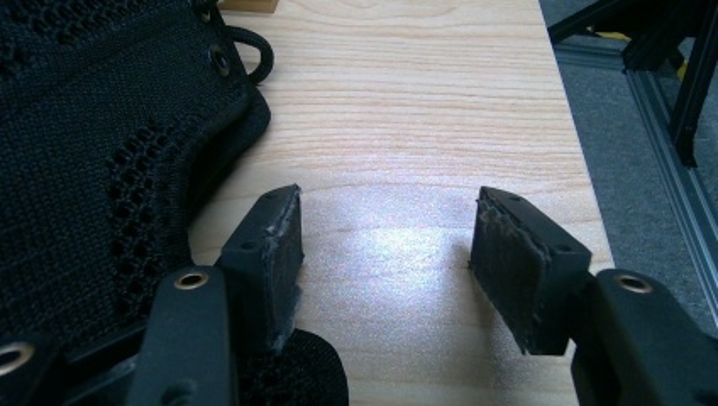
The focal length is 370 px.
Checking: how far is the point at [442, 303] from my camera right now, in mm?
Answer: 112 millimeters
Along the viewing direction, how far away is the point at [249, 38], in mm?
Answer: 144 millimeters
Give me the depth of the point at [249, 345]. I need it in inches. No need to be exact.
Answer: 3 inches
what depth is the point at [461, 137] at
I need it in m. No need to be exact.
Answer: 0.14 meters
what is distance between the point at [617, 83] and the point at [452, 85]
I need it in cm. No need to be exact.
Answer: 101 centimeters
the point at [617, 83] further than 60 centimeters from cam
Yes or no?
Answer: Yes
